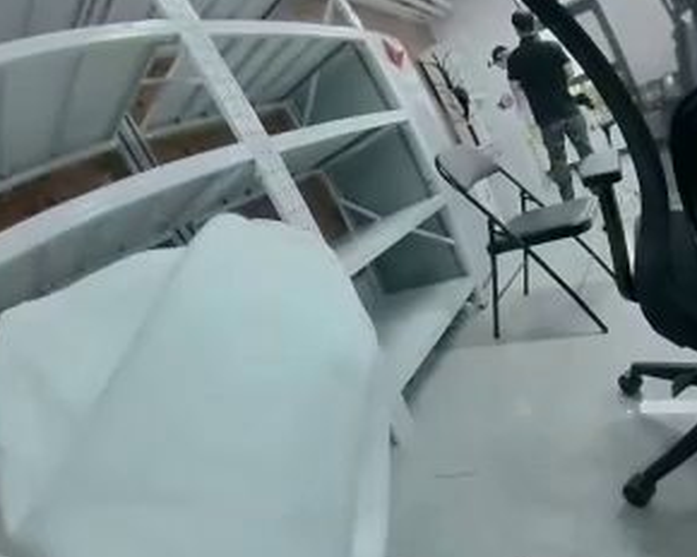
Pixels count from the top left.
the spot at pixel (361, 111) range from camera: 1.87m
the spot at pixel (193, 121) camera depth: 1.51m
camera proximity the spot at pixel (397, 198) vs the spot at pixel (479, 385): The spot at pixel (479, 385)
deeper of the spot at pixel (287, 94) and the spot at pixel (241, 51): The spot at pixel (287, 94)
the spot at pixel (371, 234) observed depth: 1.57m
